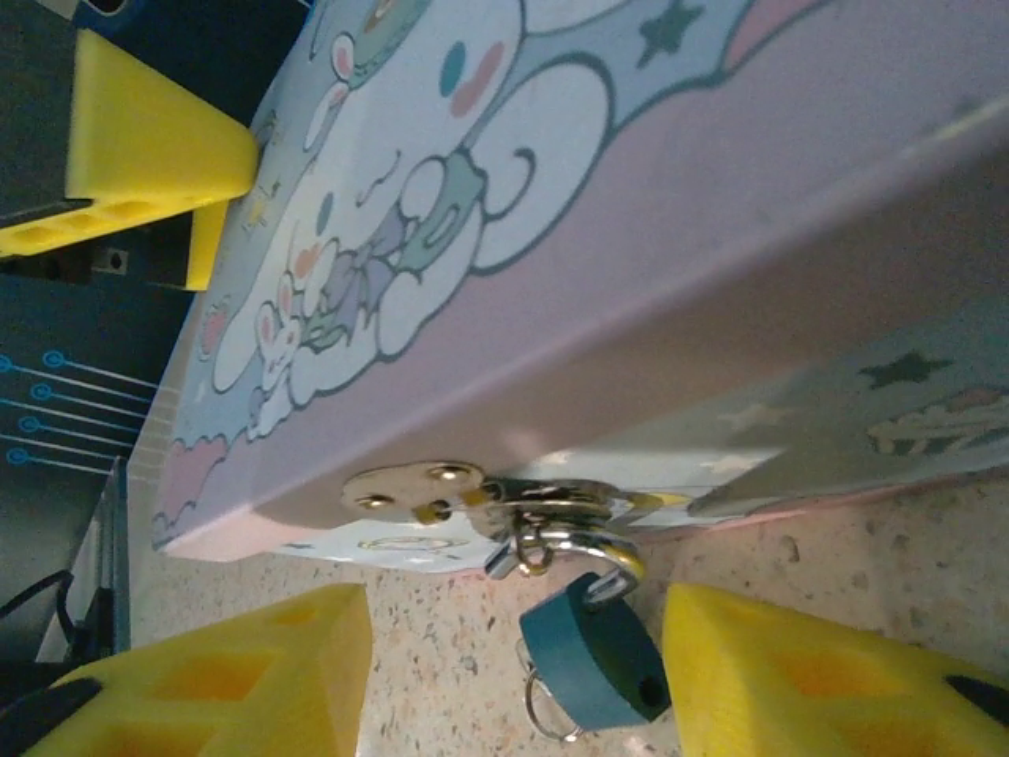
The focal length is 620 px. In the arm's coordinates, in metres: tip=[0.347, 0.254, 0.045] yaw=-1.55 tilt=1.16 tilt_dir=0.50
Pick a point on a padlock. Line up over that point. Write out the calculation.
Padlock: pixel (591, 663)
Spot straight below the gripper: (598, 624)
Error right in the image: about -0.001 m
Error up in the image: about -0.007 m
Image right, in the arm's axes = (cos(yaw), sin(yaw)) = (cos(-1.55), sin(-1.55)) = (0.021, -1.000)
Image up, in the arm's axes = (-sin(yaw), cos(yaw)) = (1.000, 0.021)
Move = error right * image right + error up * image up = -0.001 * (0.021, -1.000) + (-0.007) * (1.000, 0.021) = (-0.007, 0.001) m
Goal = tip + move = (0.347, 0.254) + (-0.007, 0.001) = (0.340, 0.255) m
Distance to move = sqrt((-0.007)^2 + 0.001^2) = 0.007 m
Lined up to begin with (within 0.02 m)? 0.007 < 0.02, so yes
